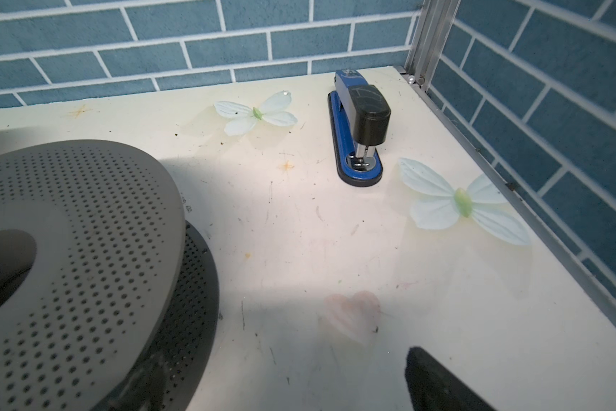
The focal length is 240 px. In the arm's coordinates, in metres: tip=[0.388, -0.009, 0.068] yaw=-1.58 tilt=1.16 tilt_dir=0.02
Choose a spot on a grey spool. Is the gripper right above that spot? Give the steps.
Grey spool: pixel (25, 371)
Where the gripper would land: (287, 386)
Gap right in the picture ≈ -0.092 m
Gap up in the picture ≈ -0.003 m
Picture right, in the arm's axes = (cos(yaw), sin(yaw)) = (cos(-1.58), sin(-1.58)) = (-0.009, -1.000)
Picture up, in the arm's axes = (-sin(yaw), cos(yaw)) = (1.000, -0.009)
Move = gap right × picture right + gap up × picture up = -0.092 × (-0.009, -1.000) + (-0.003) × (1.000, -0.009) = (-0.002, 0.092) m
New position = tip + move = (0.388, -0.009) + (-0.002, 0.092) = (0.386, 0.083) m
Distance to move = √((-0.002)² + 0.092²) = 0.092 m
Lined up (within 0.02 m)? 0.092 ≥ 0.02, so no
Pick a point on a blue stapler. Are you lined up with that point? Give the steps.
Blue stapler: pixel (360, 108)
Where the gripper would land: (287, 386)
Gap right in the picture ≈ 0.066 m
Gap up in the picture ≈ 0.174 m
Picture right, in the arm's axes = (cos(yaw), sin(yaw)) = (cos(-1.58), sin(-1.58)) = (-0.009, -1.000)
Picture up, in the arm's axes = (-sin(yaw), cos(yaw)) = (1.000, -0.009)
Move = gap right × picture right + gap up × picture up = 0.066 × (-0.009, -1.000) + 0.174 × (1.000, -0.009) = (0.173, -0.068) m
New position = tip + move = (0.388, -0.009) + (0.173, -0.068) = (0.561, -0.077) m
Distance to move = √(0.173² + (-0.068)²) = 0.186 m
Lined up (within 0.02 m)? 0.186 ≥ 0.02, so no
